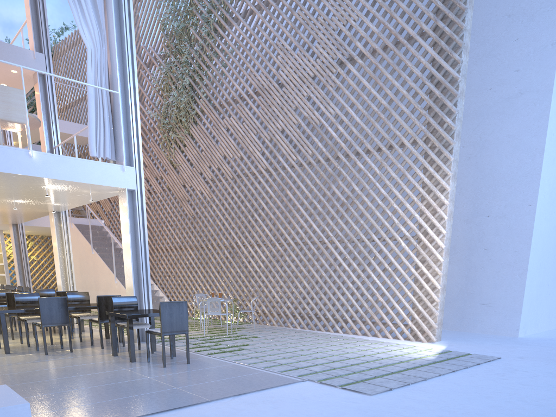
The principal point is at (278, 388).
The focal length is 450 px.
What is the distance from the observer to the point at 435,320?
398cm

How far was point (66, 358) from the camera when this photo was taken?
3.13 m

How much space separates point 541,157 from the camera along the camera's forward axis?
3.97 metres

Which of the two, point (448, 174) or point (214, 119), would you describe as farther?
point (214, 119)

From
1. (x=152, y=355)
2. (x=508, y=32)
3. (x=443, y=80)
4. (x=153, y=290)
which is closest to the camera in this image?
(x=152, y=355)

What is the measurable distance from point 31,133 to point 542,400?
7.62 m

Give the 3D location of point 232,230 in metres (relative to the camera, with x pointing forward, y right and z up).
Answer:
(5.32, -0.55, 1.88)

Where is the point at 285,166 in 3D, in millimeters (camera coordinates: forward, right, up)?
(4632, 76, 2299)

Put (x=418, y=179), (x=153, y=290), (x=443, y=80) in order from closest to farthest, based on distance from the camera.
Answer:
1. (x=443, y=80)
2. (x=418, y=179)
3. (x=153, y=290)

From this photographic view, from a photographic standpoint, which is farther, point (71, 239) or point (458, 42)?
point (71, 239)

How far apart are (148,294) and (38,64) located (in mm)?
2872

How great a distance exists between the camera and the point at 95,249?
655cm

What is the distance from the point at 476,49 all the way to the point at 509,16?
32 centimetres

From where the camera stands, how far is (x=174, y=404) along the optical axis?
2.06 m

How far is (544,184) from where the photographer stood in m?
4.08

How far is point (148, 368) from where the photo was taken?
111 inches

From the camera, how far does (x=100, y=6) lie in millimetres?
3259

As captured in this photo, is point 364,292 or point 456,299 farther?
point 456,299

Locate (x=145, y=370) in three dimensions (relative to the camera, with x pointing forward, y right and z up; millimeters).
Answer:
(2783, -823, 113)

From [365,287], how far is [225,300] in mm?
2148

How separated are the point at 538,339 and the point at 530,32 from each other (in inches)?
105

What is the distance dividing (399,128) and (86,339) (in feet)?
10.9

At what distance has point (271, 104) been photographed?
15.1 feet
